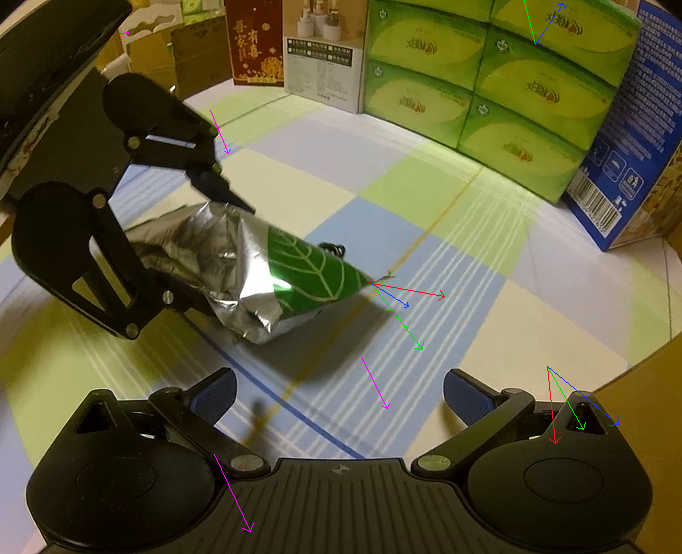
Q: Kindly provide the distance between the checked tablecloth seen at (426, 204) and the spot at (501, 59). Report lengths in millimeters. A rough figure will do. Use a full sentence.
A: The checked tablecloth seen at (426, 204) and the spot at (501, 59) sit about 174 mm from each other.
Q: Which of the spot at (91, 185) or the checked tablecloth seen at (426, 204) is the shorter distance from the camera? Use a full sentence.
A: The spot at (91, 185) and the checked tablecloth seen at (426, 204) differ in depth, and the closer of them is the spot at (91, 185).
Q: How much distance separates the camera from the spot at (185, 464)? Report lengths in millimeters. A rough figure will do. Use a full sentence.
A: From the viewpoint of this photo, the spot at (185, 464) is 50 mm away.
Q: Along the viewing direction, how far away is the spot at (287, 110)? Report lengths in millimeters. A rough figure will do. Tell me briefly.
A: The spot at (287, 110) is at a depth of 380 mm.
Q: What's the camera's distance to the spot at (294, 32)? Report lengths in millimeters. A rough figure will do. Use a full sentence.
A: Relative to the camera, the spot at (294, 32) sits at a depth of 331 mm.
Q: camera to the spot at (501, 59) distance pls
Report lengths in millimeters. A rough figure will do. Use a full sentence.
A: Looking through the camera, the spot at (501, 59) is about 227 mm away.
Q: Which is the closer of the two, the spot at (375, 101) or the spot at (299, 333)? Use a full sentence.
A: Of the spot at (375, 101) and the spot at (299, 333), nearest the camera position is the spot at (299, 333).
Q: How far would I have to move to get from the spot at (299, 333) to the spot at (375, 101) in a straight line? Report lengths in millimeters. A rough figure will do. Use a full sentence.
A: The distance of the spot at (299, 333) from the spot at (375, 101) is about 310 mm.
